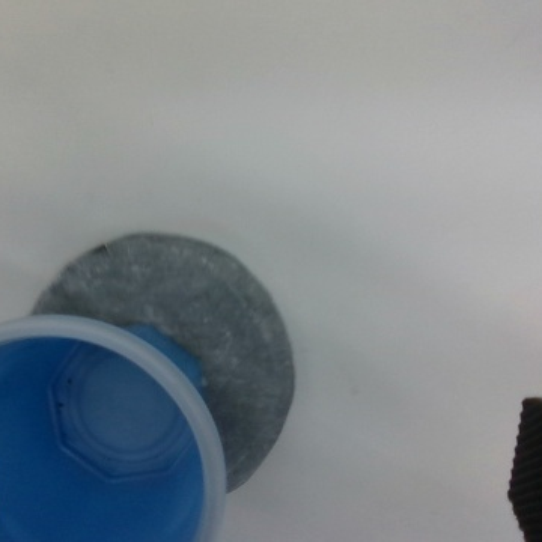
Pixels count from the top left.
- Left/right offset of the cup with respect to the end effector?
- Left by 2.2 in.
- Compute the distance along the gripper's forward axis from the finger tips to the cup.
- Approximately 3.5 in.
